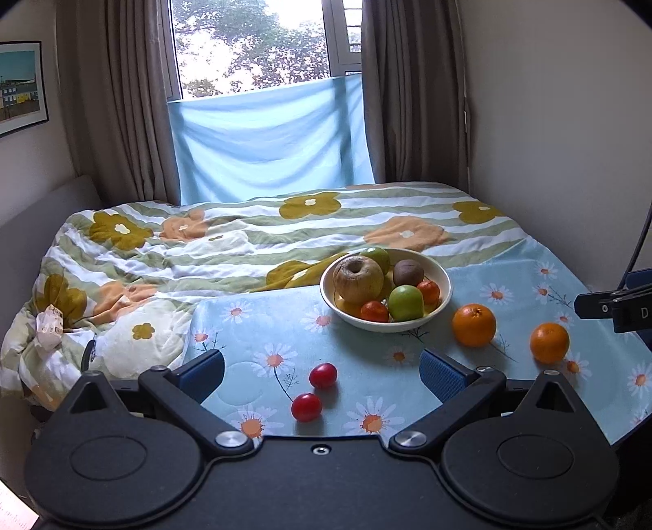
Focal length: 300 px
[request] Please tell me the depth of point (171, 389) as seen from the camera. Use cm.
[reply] 8.2 cm
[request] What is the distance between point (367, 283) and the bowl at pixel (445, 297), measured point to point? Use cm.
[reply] 12.0 cm
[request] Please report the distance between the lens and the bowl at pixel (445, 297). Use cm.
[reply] 42.0 cm
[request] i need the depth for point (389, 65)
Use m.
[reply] 1.241 m
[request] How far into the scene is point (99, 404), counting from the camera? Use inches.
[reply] 2.9 in
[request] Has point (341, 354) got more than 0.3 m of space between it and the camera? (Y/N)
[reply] Y
